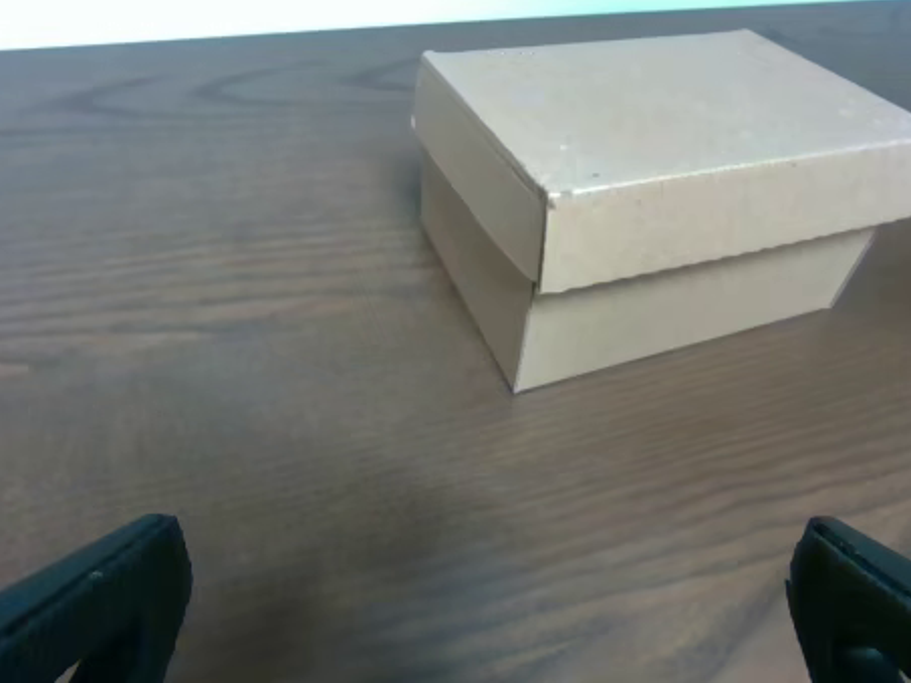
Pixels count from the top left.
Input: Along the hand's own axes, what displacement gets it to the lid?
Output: right: 60 mm; up: 21 mm; forward: 172 mm
